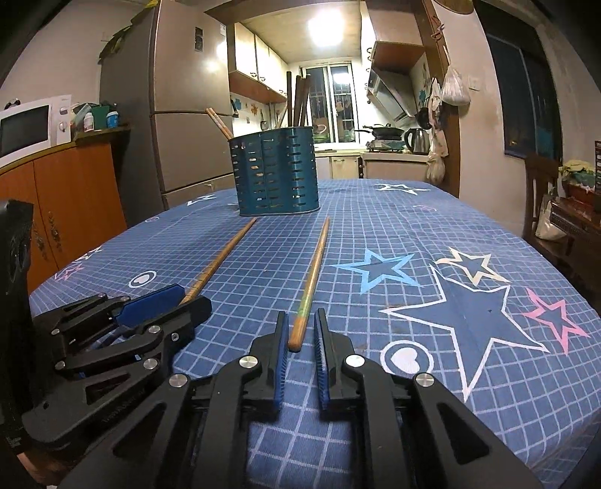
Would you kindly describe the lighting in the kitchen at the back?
Bright, from a glowing ceiling light
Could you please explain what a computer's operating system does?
It manages the computer's hardware and lets other programs run on it.
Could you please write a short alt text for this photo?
Black robotic grippers reach over a table with a star-patterned cloth, with a kitchen in the background.
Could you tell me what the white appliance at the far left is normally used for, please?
Heating food
How far off is point <224, 143> from whoever took this picture (inches)?
About 43.7 in
